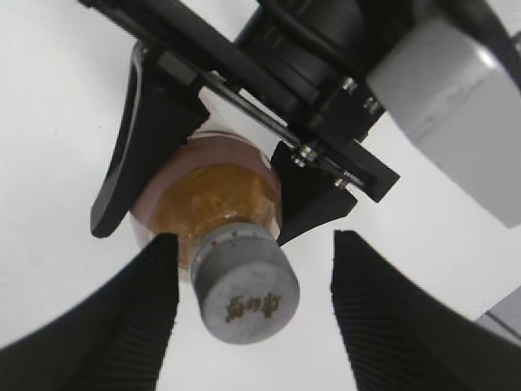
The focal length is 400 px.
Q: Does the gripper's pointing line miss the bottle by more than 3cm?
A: No
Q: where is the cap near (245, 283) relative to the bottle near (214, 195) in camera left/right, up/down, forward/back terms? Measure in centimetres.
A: 1.2 right, then 2.2 down, then 3.1 back
